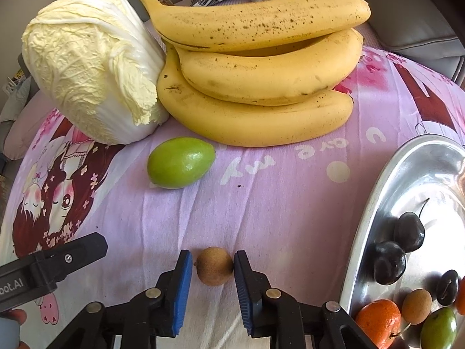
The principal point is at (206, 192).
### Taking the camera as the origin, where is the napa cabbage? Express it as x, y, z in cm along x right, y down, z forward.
(-7.8, -8.9, 8.8)

